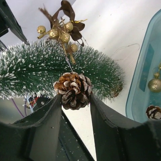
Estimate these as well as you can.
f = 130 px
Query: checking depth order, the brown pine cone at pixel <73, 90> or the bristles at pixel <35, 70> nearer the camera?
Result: the brown pine cone
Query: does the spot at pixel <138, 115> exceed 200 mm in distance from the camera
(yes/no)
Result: yes
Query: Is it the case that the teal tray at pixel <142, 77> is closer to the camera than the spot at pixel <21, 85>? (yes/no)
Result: no
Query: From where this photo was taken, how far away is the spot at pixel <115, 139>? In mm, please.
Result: ~54 mm
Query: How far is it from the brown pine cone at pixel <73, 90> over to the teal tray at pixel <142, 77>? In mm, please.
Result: ~260 mm
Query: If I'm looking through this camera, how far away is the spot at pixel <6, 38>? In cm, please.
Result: ~70.4 cm
